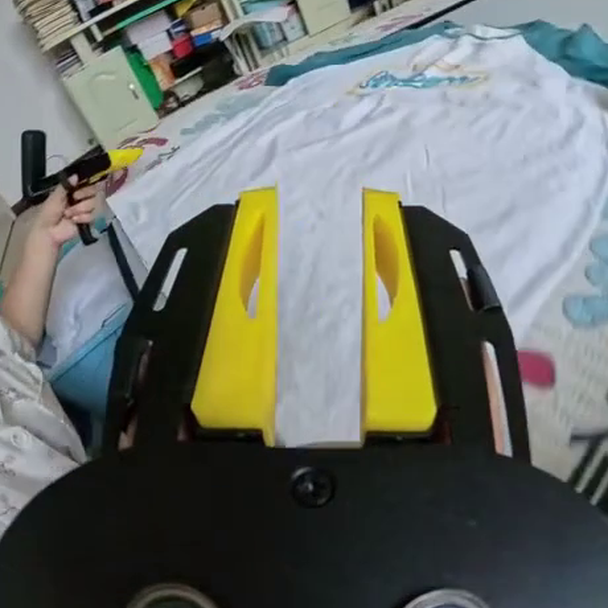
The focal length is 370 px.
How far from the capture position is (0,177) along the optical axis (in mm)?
3820

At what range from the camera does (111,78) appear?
3.203 metres

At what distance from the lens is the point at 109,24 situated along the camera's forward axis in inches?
115.79

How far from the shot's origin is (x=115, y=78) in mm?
3220

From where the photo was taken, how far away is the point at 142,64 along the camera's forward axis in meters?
3.432

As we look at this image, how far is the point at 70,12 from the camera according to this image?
2589 millimetres
